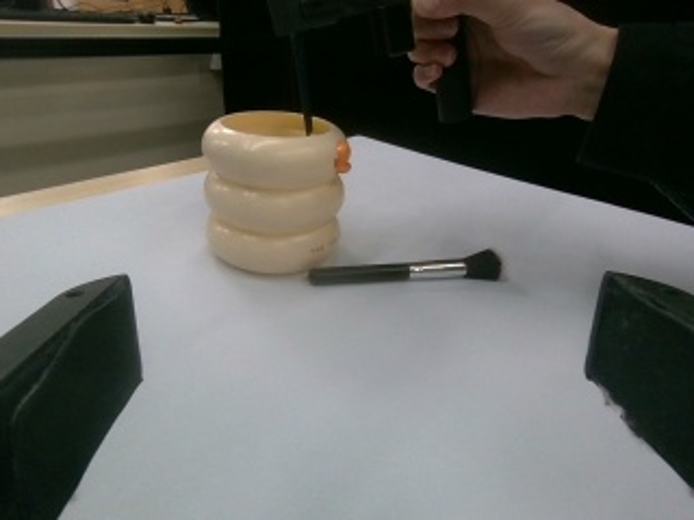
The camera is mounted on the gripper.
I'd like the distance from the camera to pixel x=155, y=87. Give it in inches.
Somewhere near 62.6 inches.
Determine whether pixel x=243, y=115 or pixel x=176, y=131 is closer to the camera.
pixel x=243, y=115
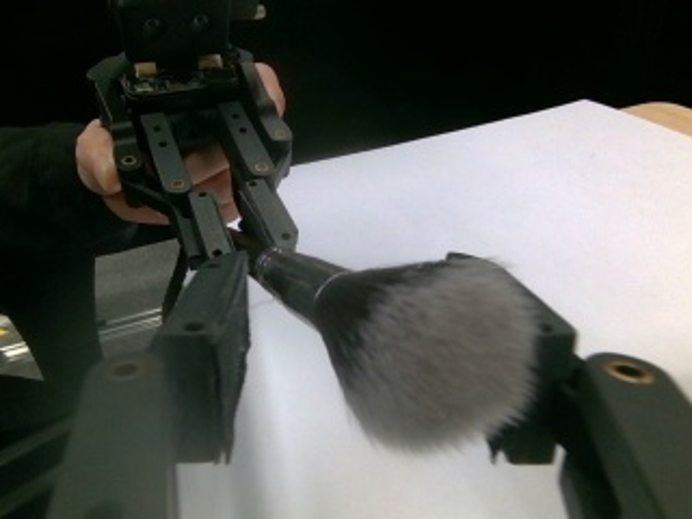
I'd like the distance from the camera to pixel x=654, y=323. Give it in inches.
Somewhere near 11.7 inches.
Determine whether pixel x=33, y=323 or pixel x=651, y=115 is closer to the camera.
pixel x=33, y=323
